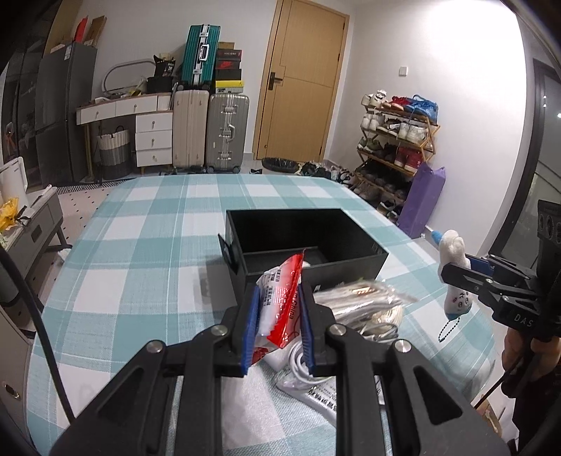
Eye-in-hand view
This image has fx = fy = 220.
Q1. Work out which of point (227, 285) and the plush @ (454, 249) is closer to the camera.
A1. plush @ (454, 249)

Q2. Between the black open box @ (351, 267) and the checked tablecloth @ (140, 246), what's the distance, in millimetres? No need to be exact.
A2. 296

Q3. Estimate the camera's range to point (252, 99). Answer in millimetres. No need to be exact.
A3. 1963

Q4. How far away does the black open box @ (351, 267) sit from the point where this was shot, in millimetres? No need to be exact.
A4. 220

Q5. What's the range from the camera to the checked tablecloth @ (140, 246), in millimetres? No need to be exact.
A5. 280

